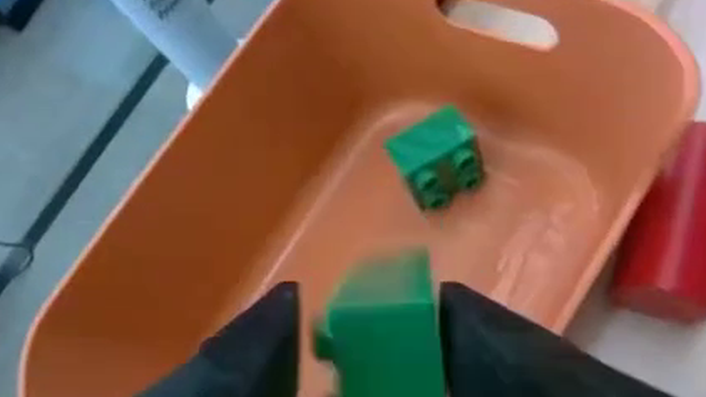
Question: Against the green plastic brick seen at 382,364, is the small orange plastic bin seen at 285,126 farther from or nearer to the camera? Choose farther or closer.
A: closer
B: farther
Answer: B

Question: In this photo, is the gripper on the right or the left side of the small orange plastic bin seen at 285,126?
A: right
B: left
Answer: A

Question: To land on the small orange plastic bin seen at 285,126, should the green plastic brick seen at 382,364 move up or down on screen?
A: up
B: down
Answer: A

